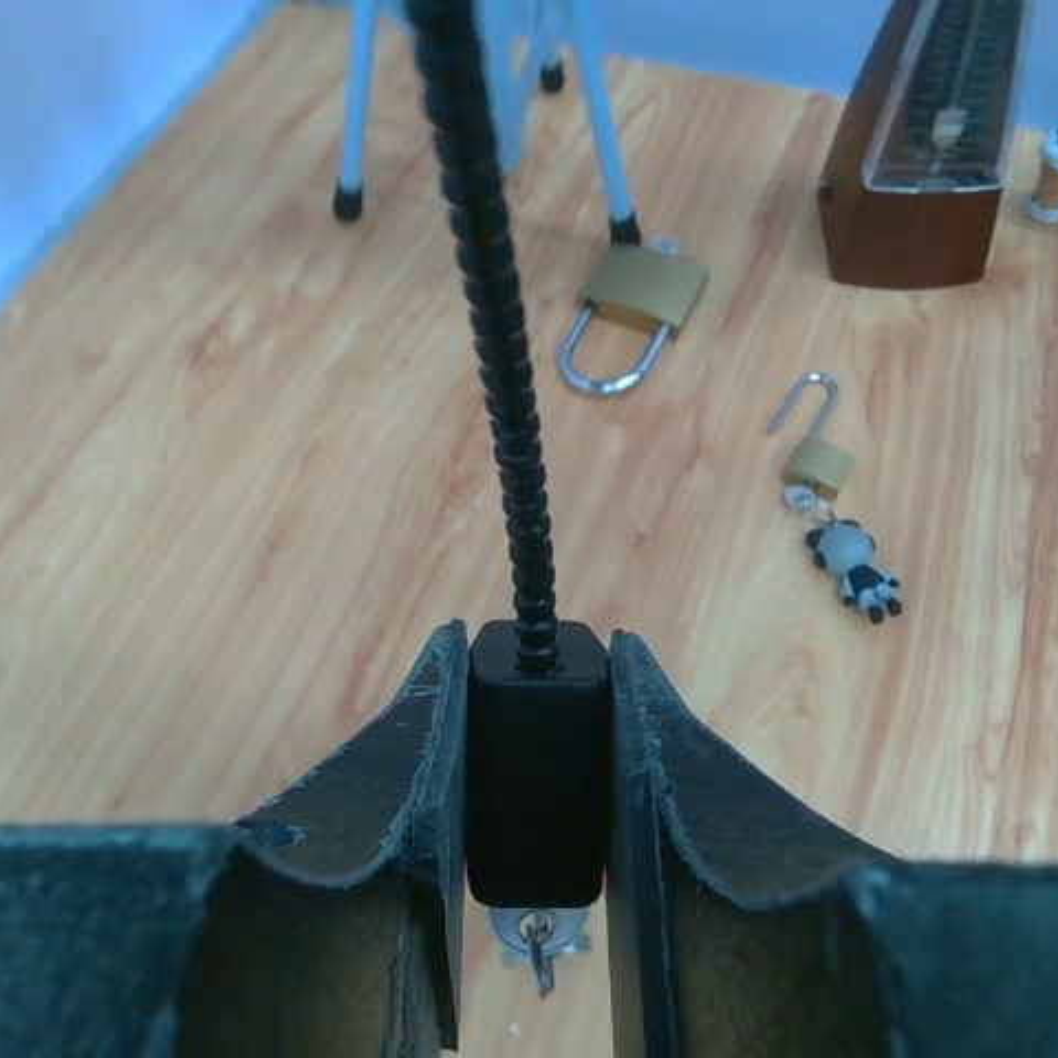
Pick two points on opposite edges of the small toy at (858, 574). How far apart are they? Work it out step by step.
Actual span ≈ 5.4 cm
Endpoints: (829, 524), (883, 617)
Span in the image = √((883 − 829)² + (617 − 524)²) = 108 px
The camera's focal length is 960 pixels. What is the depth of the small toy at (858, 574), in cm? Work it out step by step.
Distance from the camera = focal length × actual span ÷ span in the image = 960 × 5.4 ÷ 108 = 48.0 cm
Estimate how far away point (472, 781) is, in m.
0.089
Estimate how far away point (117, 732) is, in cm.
45.3
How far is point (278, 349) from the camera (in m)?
0.582
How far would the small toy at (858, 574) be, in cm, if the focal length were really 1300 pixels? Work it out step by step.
Distance from the camera = focal length × actual span ÷ span in the image = 1300 × 5.4 ÷ 108 = 65.0 cm
